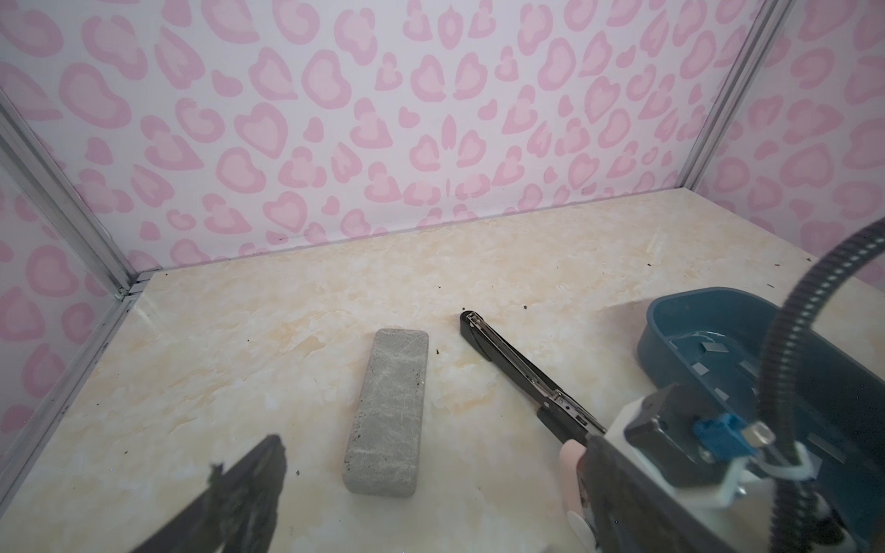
range to the grey speckled block:
29.0 cm
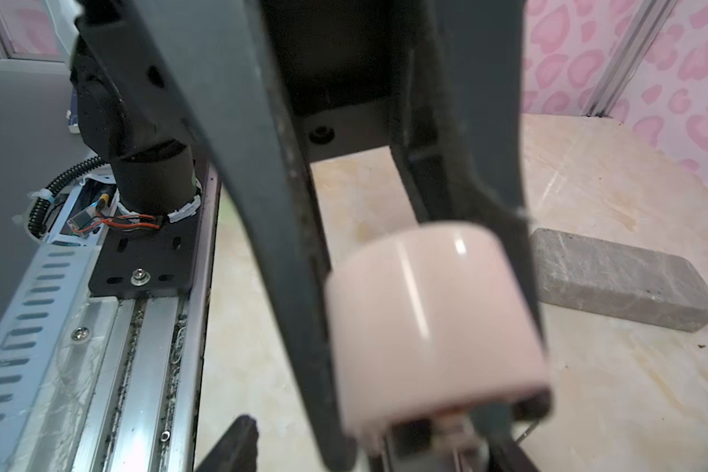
range to the grey block:
33.2 cm
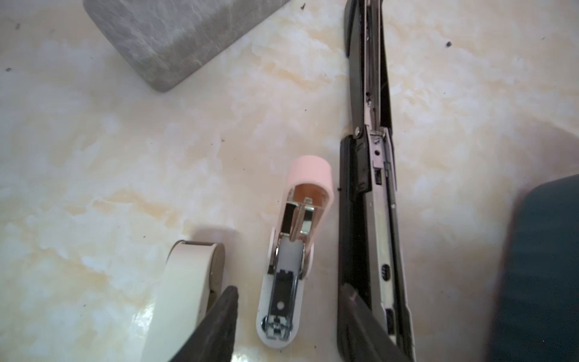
range to the grey speckled block:
13.6 cm
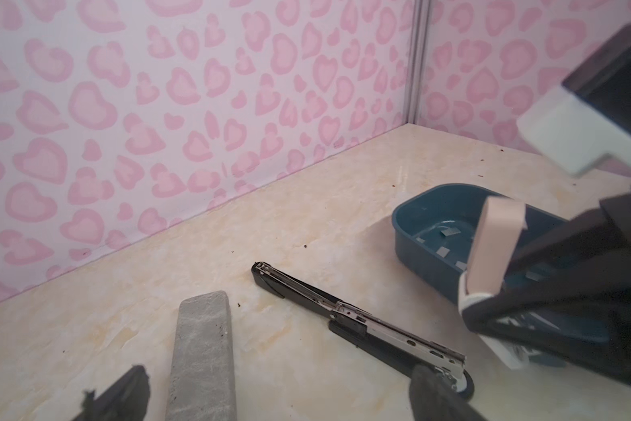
range to the grey speckled block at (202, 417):
25.8 cm
